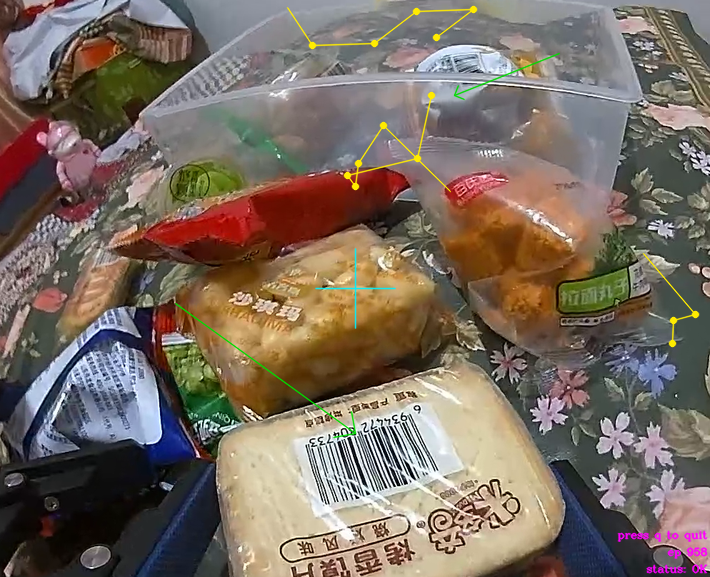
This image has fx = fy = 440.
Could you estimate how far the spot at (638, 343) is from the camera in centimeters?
13.2 cm
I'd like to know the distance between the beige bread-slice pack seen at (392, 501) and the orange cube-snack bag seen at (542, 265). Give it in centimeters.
8.2 cm
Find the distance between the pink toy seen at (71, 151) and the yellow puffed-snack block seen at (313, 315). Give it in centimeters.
108.1 cm
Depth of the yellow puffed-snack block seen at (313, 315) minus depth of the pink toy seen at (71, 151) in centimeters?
-75.7 cm
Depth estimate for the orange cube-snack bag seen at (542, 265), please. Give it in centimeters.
12.4 cm
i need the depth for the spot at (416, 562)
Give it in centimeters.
7.3 cm
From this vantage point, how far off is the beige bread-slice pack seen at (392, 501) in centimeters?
8.4 cm
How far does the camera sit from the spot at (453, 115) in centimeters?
16.6 cm
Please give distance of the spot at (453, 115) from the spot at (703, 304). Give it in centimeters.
12.4 cm
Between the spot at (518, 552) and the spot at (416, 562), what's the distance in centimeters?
2.1 cm
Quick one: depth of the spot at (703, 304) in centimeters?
13.2 cm
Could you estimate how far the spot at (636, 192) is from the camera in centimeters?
18.5 cm
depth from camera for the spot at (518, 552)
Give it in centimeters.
7.2 cm
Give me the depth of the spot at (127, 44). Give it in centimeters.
124.3 cm
